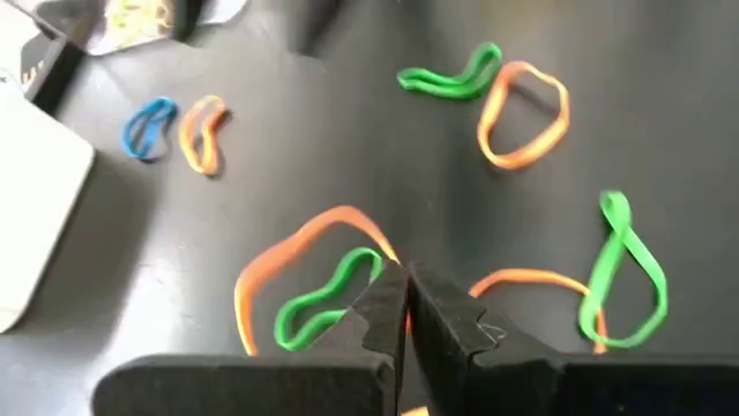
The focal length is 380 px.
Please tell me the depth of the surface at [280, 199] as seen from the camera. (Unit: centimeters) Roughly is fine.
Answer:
around 26 centimeters
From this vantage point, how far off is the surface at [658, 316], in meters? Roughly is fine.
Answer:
around 0.16 meters
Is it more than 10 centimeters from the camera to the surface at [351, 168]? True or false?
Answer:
true
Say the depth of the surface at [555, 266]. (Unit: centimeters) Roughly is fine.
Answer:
around 18 centimeters
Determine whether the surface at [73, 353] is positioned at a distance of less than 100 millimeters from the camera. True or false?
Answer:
false
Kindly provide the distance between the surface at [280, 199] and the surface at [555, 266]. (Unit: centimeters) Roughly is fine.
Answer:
around 18 centimeters
